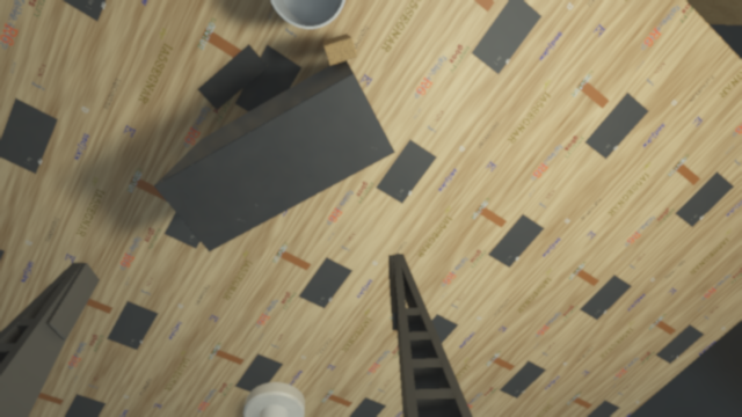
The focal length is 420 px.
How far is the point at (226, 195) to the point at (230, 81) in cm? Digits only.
15.9
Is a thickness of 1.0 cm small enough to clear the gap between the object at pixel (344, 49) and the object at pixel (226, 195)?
no
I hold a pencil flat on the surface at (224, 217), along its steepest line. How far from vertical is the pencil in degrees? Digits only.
90
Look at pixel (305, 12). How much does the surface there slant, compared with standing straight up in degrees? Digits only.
89
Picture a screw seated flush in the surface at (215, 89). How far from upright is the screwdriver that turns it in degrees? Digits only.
0
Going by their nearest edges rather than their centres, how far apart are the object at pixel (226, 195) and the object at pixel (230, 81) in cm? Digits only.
1.8
